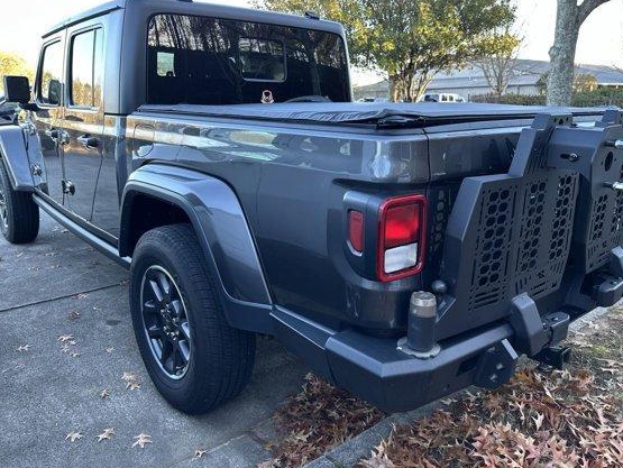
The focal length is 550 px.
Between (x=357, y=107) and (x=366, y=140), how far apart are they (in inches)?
30.2

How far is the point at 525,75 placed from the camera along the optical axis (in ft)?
126

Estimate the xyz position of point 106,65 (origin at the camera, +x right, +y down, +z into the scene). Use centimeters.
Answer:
(-124, -102, 333)

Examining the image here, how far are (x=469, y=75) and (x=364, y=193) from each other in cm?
4524

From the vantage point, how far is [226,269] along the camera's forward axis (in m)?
2.35

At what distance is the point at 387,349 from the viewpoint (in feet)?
6.14

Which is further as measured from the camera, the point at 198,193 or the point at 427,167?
the point at 198,193

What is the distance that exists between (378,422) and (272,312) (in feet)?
2.68

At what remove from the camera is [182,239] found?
2.62m

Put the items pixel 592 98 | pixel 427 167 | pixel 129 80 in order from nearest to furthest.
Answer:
pixel 427 167, pixel 129 80, pixel 592 98

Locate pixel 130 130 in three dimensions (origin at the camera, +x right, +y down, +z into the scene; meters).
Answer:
(-1.01, -0.58, 3.10)

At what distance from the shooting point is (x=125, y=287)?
15.2 ft

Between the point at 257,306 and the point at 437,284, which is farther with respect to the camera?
the point at 257,306

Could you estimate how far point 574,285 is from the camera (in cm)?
248

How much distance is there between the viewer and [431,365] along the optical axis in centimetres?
183

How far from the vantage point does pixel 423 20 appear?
15.8m

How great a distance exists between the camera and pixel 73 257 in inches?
216

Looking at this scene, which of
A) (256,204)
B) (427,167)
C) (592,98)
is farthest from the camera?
(592,98)

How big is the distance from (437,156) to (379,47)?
15.5m

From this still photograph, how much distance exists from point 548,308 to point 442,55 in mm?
16286

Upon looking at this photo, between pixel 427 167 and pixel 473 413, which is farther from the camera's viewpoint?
pixel 473 413

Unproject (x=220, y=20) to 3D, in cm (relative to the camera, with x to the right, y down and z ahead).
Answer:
(-60, -140, 361)

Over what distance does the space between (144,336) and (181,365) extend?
34 centimetres
